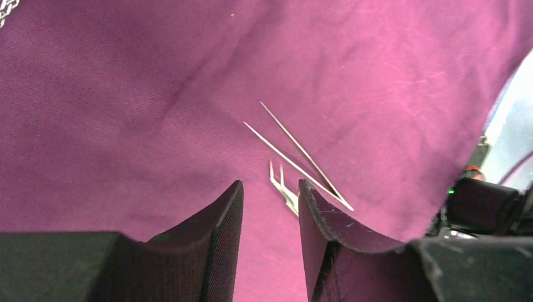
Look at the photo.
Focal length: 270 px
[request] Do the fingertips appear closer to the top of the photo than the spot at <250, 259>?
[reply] Yes.
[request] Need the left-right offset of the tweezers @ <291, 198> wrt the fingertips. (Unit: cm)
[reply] Seen from the wrist camera, the tweezers @ <291, 198> is offset from the fingertips by 1.6 centimeters to the right.
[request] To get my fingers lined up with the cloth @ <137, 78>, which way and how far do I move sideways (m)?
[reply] Laterally, the cloth @ <137, 78> lies away from the gripper tips by 0.068 meters to the left.
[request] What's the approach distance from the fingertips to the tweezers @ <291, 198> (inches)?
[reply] The gripper's remaining advance to be level with the tweezers @ <291, 198> is 1.0 inches.
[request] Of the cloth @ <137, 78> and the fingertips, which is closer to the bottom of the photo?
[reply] The fingertips are nearer the bottom of the photo than the cloth @ <137, 78>.
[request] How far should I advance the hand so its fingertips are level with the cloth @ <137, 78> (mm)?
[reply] Measured along the approach axis, the fingertips are short of the cloth @ <137, 78> by 36 millimeters.
